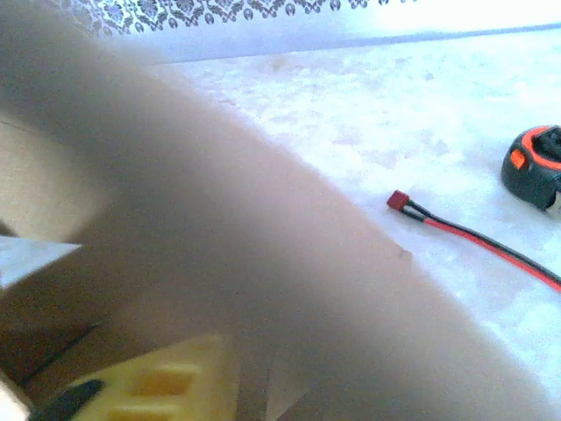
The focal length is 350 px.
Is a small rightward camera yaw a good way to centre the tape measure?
yes

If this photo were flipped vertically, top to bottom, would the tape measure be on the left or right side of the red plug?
right

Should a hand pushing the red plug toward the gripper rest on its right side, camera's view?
yes

